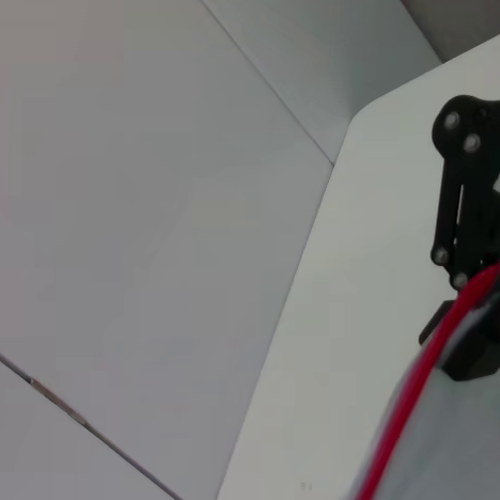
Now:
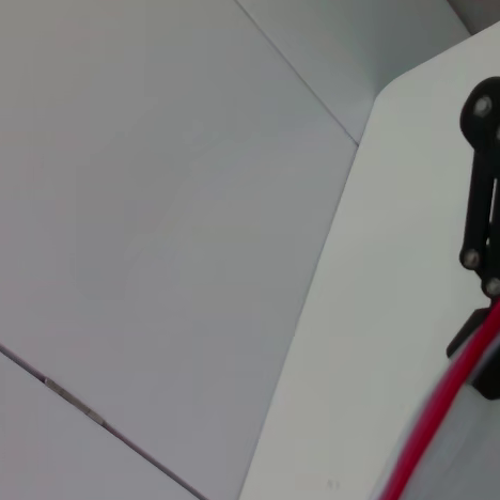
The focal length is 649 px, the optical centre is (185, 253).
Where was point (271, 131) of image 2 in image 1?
[252, 149]
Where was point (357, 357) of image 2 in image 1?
[330, 365]
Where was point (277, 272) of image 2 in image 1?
[255, 284]
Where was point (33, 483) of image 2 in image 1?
[17, 481]
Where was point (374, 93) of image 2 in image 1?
[349, 117]
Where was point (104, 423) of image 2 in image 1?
[86, 424]
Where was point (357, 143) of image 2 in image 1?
[332, 163]
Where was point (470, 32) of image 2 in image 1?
[441, 60]
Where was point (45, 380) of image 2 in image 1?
[31, 381]
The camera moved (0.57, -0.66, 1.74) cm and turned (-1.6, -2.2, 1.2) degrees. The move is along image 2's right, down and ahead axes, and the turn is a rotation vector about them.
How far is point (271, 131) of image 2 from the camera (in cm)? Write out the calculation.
Match in image 1: (252, 149)
Lens distortion: small
Corrected for the turn = (252, 149) rotated by (1.6, 2.2, -1.2) degrees = (275, 128)
Disparity in x = 275 - 271 = 4 px, too small to triangulate
Depth by eye ≈ 56.7 cm
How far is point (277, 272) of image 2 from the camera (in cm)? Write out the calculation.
Match in image 1: (255, 284)
Lens distortion: small
Corrected for the turn = (255, 284) rotated by (1.6, 2.2, -1.2) degrees = (281, 264)
Disparity in y = 264 - 272 = -8 px, too small to triangulate
Depth by eye ≈ 52.5 cm
